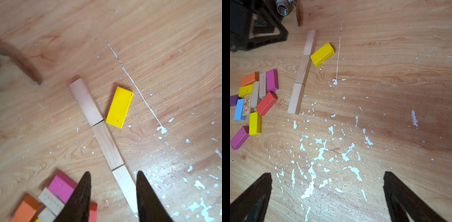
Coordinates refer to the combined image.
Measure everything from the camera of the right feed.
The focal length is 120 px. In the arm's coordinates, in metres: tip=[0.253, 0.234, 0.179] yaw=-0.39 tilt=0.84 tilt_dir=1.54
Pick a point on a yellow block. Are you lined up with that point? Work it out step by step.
Yellow block: at (322, 54)
Going straight down, the gripper lands at: (359, 162)
Offset right in the image ≈ -0.073 m
Offset up in the image ≈ 0.241 m
Image right, in the arm's axes = (cos(yaw), sin(yaw)) = (cos(-0.39), sin(-0.39)) = (0.925, -0.380)
Image up, in the arm's axes = (-sin(yaw), cos(yaw)) = (0.380, 0.925)
Move = offset right × image right + offset up × image up = -0.073 × (0.925, -0.380) + 0.241 × (0.380, 0.925) = (0.024, 0.251) m
New position = tip + move = (0.253, 0.234) + (0.024, 0.251) = (0.277, 0.485) m
Distance to move = √(0.024² + 0.251²) = 0.252 m
Lined up (within 0.02 m)? 0.252 ≥ 0.02, so no
